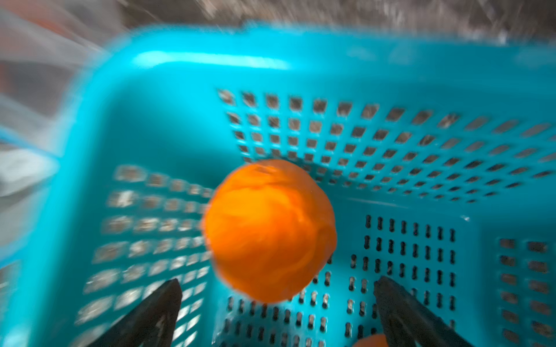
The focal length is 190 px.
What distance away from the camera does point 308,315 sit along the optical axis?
0.487 ft

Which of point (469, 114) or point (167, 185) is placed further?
point (167, 185)

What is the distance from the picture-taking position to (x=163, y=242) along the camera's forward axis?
110mm

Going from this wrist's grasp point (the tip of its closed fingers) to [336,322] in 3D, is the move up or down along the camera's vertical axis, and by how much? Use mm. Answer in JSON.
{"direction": "down", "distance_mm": 50}

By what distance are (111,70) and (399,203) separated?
0.189 m

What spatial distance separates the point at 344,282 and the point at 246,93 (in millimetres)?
144

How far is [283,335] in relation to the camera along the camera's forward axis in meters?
0.149

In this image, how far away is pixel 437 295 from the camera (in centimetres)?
14.7

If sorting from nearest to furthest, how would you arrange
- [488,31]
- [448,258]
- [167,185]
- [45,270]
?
1. [45,270]
2. [167,185]
3. [448,258]
4. [488,31]

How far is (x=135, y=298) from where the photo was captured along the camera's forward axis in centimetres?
9.5

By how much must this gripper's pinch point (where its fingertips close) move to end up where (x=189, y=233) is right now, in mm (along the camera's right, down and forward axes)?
(-58, -16, 35)

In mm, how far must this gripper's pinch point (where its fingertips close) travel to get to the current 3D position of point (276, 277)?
10

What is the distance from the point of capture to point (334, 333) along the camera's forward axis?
0.145 metres

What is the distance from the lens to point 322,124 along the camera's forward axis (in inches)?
3.67

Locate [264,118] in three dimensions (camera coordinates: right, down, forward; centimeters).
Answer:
(-0.5, -2.7, 9.5)

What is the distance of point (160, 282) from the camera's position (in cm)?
10.9

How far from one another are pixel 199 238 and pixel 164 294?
0.060m

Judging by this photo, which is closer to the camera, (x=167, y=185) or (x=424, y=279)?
(x=167, y=185)

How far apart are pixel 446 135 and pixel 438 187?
59mm

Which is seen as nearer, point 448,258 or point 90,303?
point 90,303

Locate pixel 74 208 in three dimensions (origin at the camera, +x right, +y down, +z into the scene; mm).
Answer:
(-72, 10, 69)

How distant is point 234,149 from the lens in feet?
0.412

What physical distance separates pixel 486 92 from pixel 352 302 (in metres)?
0.142

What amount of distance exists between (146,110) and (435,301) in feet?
0.711

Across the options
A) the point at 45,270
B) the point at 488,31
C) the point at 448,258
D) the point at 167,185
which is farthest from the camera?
the point at 488,31

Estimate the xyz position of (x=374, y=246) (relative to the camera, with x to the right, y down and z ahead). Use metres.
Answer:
(0.077, 0.050, 0.152)

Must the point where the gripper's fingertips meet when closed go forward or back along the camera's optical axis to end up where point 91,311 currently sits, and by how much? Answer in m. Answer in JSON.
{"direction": "back", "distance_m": 0.019}
